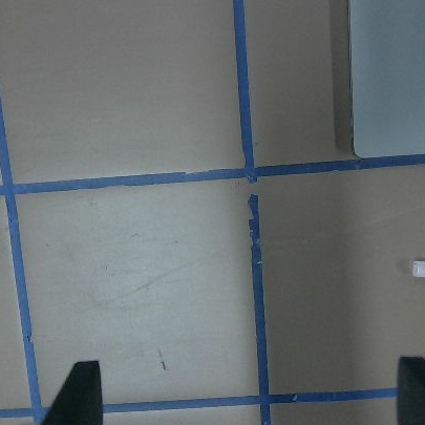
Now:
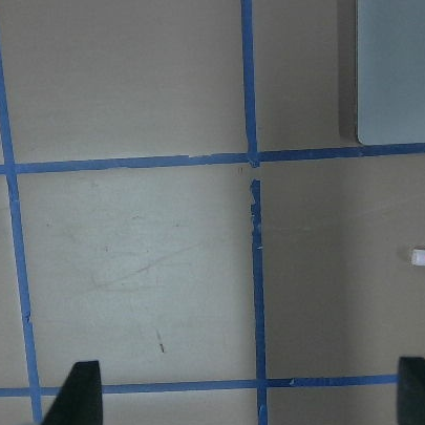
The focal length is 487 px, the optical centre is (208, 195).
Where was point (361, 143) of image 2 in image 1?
[357, 156]
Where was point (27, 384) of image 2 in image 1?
[29, 404]
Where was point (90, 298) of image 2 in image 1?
[91, 317]
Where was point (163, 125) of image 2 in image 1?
[159, 142]
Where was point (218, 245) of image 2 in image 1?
[218, 260]
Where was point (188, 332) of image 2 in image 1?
[189, 349]
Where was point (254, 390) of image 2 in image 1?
[257, 407]
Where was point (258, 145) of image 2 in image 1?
[255, 160]
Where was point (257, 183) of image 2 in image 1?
[255, 198]
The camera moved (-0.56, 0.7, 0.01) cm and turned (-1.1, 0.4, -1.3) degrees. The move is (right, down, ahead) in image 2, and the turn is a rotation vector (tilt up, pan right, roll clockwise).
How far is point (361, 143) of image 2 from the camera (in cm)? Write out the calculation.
Match in image 1: (357, 156)
Lens distortion: small
With the camera's turn undone = (357, 156) rotated by (1.1, -0.4, 1.3) degrees = (354, 150)
Shift in x = 354 - 361 = -7 px, too small to triangulate
Depth ≈ 46.6 cm
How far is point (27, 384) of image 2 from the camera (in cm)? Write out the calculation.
Match in image 1: (29, 404)
Lens distortion: small
With the camera's turn undone = (29, 404) rotated by (1.1, -0.4, 1.3) degrees = (22, 389)
Shift in x = 22 - 27 = -5 px, too small to triangulate
Depth ≈ 51.8 cm
